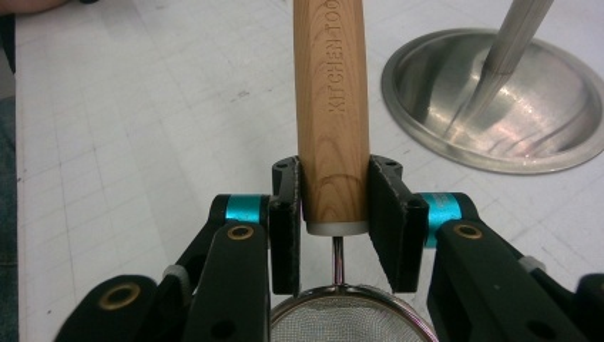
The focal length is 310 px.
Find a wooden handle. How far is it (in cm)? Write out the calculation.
Pixel: (328, 19)
Edges: (298, 118), (366, 116)
Apparent size = √((366 − 298)² + (118 − 116)²) = 68 px
Real size ≈ 2.2 cm
Distance = focal length × real size / apparent size = 310 × 2.2 / 68 = 10.0 cm
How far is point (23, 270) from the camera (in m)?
0.167
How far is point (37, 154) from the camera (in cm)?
21.9
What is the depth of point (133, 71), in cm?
26.9
